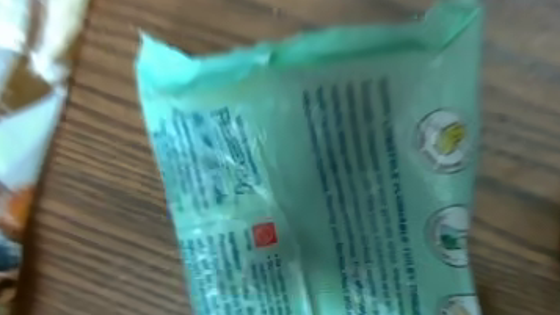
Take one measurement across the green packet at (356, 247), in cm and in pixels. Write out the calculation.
Real size ≈ 6.4 cm
Edges: (186, 268), (466, 234)
Size in pixels = √((466 − 186)² + (268 − 234)²) = 282 px
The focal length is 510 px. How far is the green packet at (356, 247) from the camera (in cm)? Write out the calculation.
Distance from the camera = focal length × real size ÷ size in pixels = 510 × 6.4 ÷ 282 = 11.6 cm
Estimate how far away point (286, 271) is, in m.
0.117
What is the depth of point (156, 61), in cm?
11.0
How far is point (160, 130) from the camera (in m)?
0.113
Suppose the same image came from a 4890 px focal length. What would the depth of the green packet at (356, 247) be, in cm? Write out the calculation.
Distance from the camera = focal length × real size ÷ size in pixels = 4890 × 6.4 ÷ 282 = 111.0 cm
